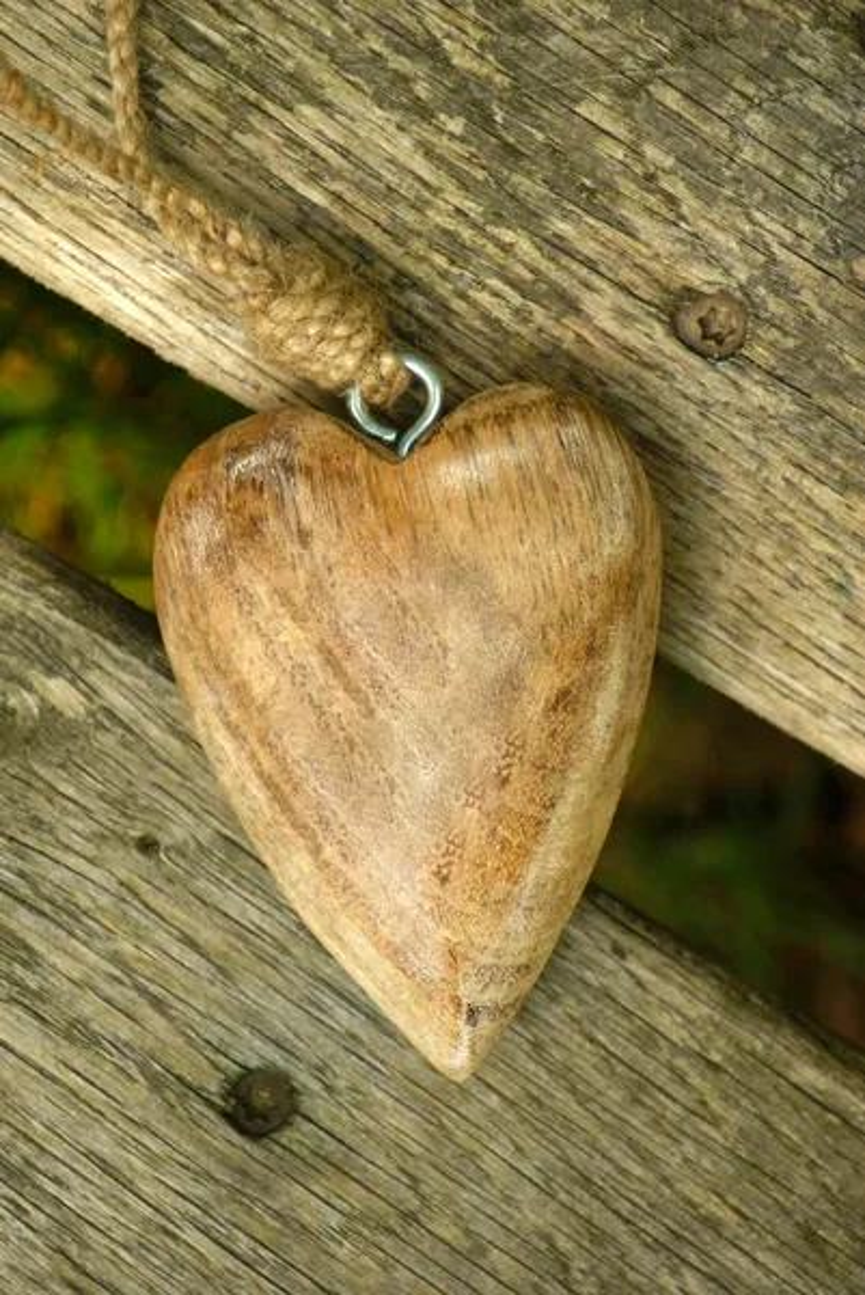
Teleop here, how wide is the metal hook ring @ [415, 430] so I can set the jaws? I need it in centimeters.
I'd estimate 1.2 cm.
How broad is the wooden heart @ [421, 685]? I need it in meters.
Looks like 0.054 m.
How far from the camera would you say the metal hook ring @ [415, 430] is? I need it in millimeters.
The metal hook ring @ [415, 430] sits about 262 mm away.
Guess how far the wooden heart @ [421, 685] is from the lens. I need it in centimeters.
25.4 cm.
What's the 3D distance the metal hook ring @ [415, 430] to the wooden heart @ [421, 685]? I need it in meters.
Roughly 0.031 m.
